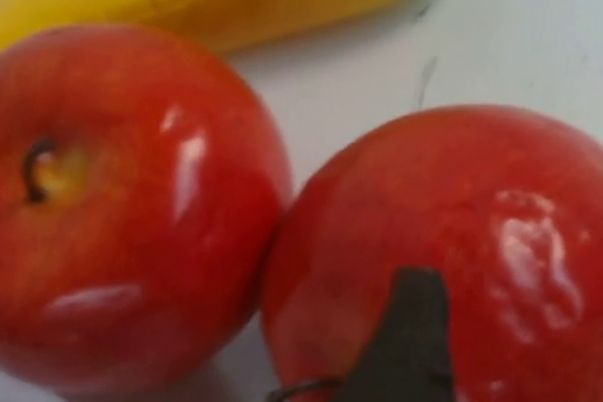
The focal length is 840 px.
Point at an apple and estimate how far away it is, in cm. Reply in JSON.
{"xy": [114, 167], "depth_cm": 16.4}
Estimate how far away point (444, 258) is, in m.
0.142
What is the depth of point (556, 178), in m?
0.148
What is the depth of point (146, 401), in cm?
22.5
